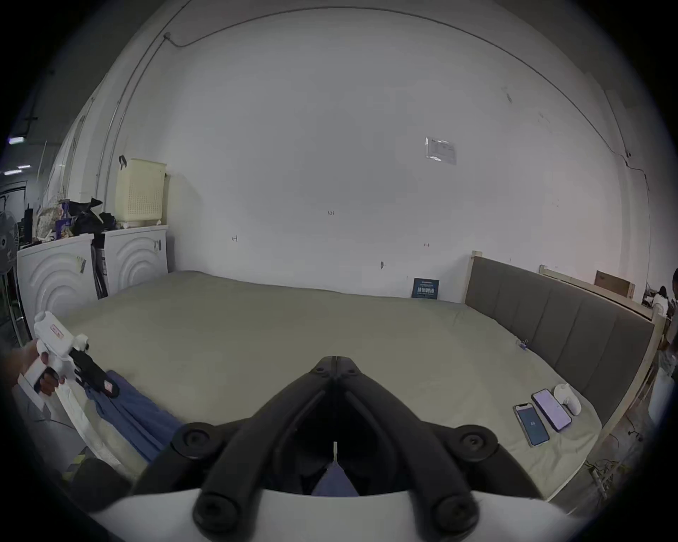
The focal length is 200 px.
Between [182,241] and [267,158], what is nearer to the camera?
[267,158]

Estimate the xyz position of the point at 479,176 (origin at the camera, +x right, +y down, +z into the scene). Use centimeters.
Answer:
(93.7, -63.2, 102.6)

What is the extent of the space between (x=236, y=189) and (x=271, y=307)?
84.5cm

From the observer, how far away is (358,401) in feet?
0.22

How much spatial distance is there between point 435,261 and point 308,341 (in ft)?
3.07

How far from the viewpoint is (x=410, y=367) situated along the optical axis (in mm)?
516

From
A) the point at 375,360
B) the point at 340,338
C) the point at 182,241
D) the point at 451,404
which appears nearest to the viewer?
the point at 451,404

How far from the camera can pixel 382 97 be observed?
3.192 feet

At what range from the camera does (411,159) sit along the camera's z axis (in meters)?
1.06

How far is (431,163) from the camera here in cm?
105.1

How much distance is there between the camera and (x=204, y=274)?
1234 mm

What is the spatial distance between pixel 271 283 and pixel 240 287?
223 millimetres

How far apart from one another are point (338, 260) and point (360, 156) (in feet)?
2.13

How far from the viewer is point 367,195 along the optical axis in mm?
1119

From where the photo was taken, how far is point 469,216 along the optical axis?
1.09 m

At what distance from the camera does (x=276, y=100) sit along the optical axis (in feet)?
3.31

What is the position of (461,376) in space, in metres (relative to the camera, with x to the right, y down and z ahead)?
(0.352, 0.303, 0.457)

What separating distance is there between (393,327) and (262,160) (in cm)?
122.8

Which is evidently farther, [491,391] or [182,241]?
[182,241]

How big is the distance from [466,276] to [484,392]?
0.94m

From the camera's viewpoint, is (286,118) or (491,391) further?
(286,118)

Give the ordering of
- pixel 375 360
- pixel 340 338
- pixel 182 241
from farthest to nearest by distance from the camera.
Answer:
1. pixel 182 241
2. pixel 340 338
3. pixel 375 360

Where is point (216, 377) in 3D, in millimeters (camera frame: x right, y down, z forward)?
(-302, 263, 392)
